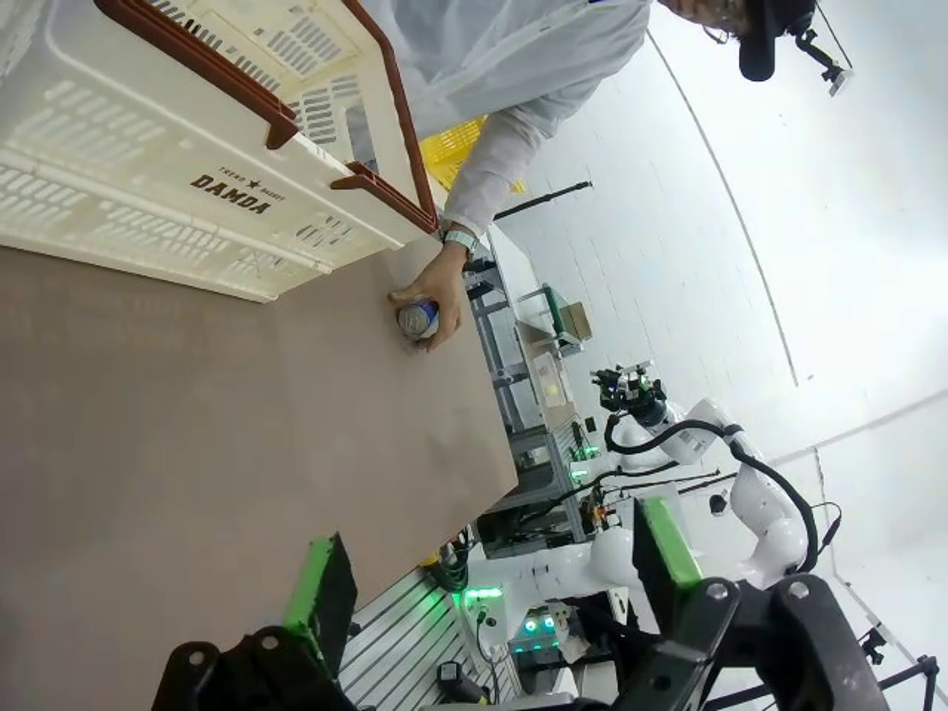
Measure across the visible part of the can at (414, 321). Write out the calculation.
Real size: about 7.5 cm
Edges: (398, 325), (438, 317)
Apparent size = sqrt((438 - 398)^2 + (325 - 317)^2) = 41 px
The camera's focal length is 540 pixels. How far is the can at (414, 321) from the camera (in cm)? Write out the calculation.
Distance from the camera = focal length * real size / apparent size = 540 * 7.5 / 41 = 98.8 cm
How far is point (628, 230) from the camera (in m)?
3.879
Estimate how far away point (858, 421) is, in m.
3.445
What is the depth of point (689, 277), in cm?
377.4
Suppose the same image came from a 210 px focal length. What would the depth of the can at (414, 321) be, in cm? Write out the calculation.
Distance from the camera = focal length * real size / apparent size = 210 * 7.5 / 41 = 38.4 cm
